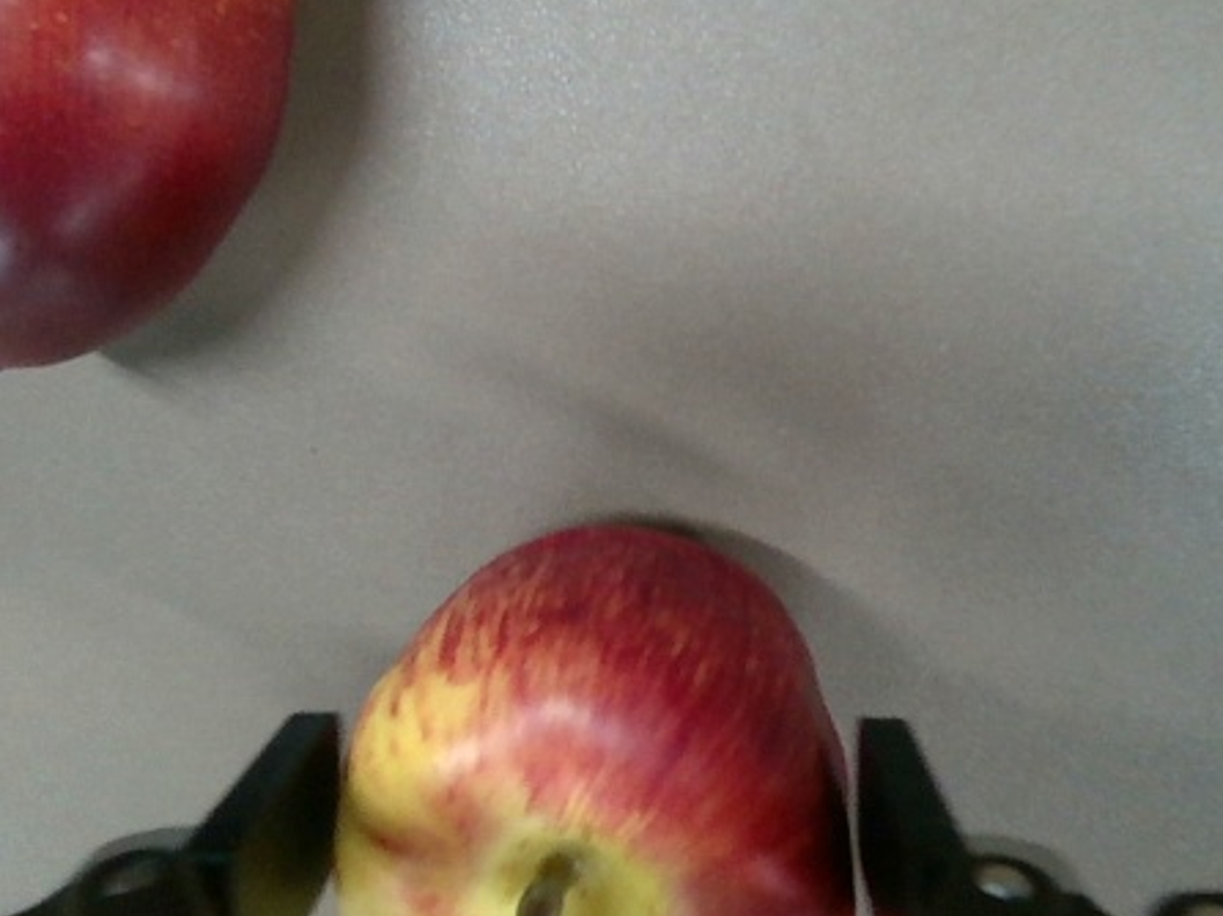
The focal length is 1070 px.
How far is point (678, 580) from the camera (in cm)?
14.8
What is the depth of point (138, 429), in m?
0.188
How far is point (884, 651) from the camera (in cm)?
18.4
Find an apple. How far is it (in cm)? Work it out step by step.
Location: (596, 824)
Edges: (346, 780), (843, 780)
Apparent size = 843 - 346 = 497 px
Actual size: about 6.4 cm
Depth = focal length * actual size / apparent size = 1070 * 6.4 / 497 = 13.8 cm
